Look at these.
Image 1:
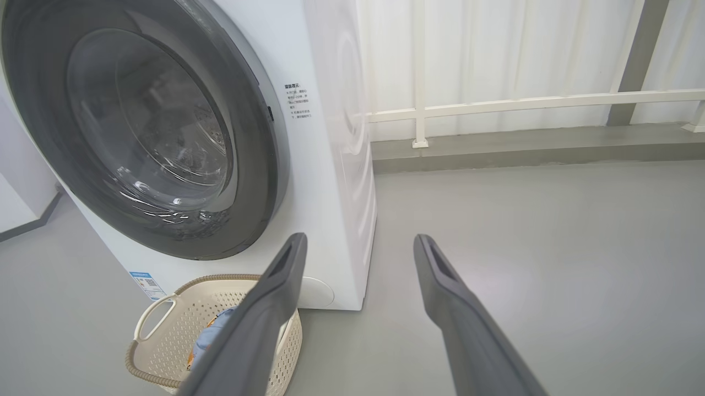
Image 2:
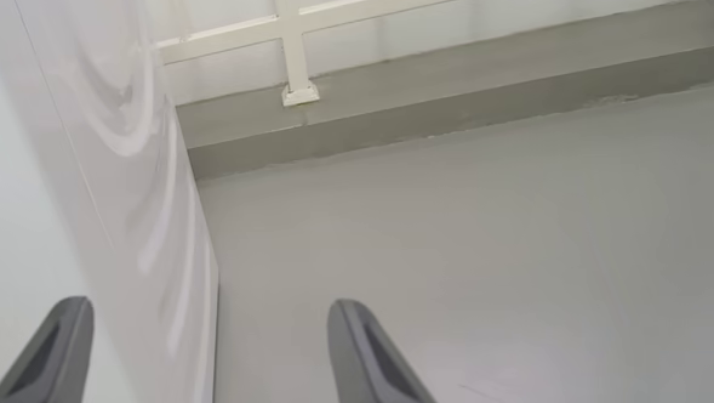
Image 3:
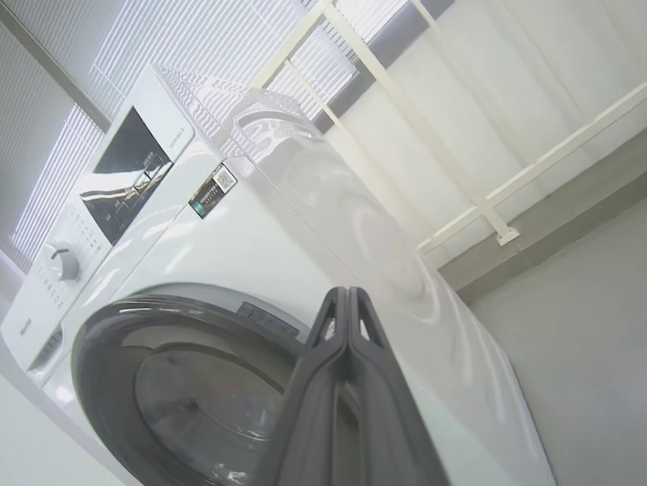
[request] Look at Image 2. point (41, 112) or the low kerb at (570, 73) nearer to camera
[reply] I'd say point (41, 112).
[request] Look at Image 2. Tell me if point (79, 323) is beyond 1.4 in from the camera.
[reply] Yes.
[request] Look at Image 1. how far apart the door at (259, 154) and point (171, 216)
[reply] approx 10.9 in
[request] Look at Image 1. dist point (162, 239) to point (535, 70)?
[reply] It comes to 55.8 in.
